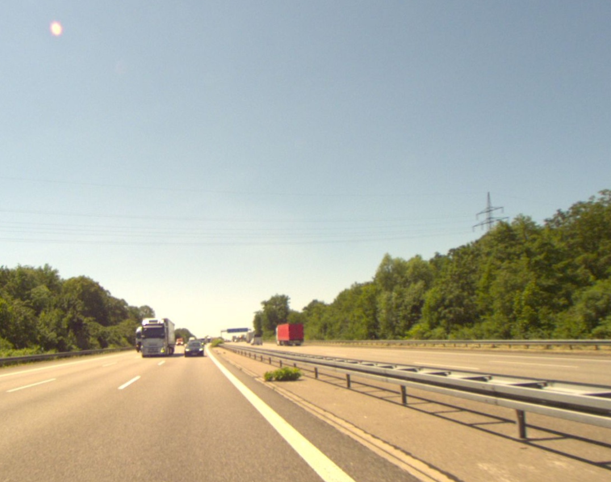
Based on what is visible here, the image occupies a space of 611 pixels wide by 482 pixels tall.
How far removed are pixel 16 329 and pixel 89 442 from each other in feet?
156

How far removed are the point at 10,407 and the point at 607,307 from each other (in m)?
36.5

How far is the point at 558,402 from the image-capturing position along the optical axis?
23.9 ft

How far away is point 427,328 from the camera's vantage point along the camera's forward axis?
191 ft

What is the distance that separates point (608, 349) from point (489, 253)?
28360 mm

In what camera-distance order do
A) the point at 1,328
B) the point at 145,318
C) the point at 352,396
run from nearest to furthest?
the point at 352,396 → the point at 1,328 → the point at 145,318

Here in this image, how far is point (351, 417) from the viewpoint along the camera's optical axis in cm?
1029

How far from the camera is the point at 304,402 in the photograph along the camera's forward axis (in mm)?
12756

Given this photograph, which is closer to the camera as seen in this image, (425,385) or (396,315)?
(425,385)

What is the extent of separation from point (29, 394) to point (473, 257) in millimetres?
50147

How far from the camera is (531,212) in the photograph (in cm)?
5738

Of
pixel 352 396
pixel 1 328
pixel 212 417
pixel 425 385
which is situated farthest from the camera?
pixel 1 328

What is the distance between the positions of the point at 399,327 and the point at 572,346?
30948mm

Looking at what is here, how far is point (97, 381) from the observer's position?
775 inches

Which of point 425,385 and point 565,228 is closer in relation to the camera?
point 425,385

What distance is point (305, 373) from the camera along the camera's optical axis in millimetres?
21581

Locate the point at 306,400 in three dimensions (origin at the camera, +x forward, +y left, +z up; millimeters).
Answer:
(13123, 27, -4088)

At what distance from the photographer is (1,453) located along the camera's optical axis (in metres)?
6.70

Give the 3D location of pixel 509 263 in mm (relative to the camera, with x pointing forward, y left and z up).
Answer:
(47470, -15754, -2379)

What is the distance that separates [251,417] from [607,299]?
33144mm

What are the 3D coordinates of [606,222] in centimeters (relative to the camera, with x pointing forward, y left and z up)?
(6535, -3068, 99)

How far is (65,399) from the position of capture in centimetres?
1333

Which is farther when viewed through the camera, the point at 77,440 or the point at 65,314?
the point at 65,314
